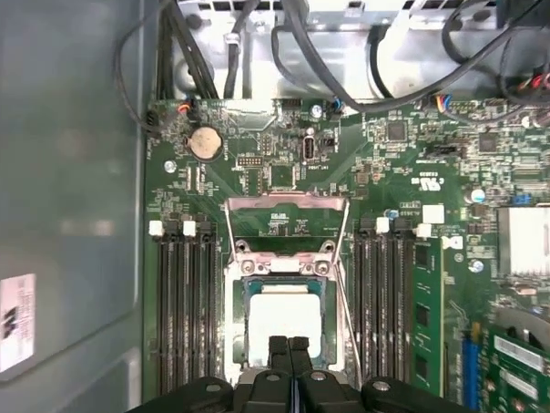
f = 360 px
Let me know the depth of the spot at pixel 334,52. Roughly is fine.
25 cm
Give me the depth of the spot at pixel 75,260. Roughly is fine.
16 cm
what's the real distance the spot at pixel 75,260 to the spot at pixel 213,305
Roughly is fine.
9 cm
Along the viewing direction, how far away is the spot at pixel 455,14? Roughly is fine.
23 cm
Using depth, how far is the spot at pixel 295,75 from the spot at pixel 77,293? Roughly is fine.
19 cm
Which is further off, the spot at pixel 77,293 or the spot at pixel 295,75?
the spot at pixel 295,75
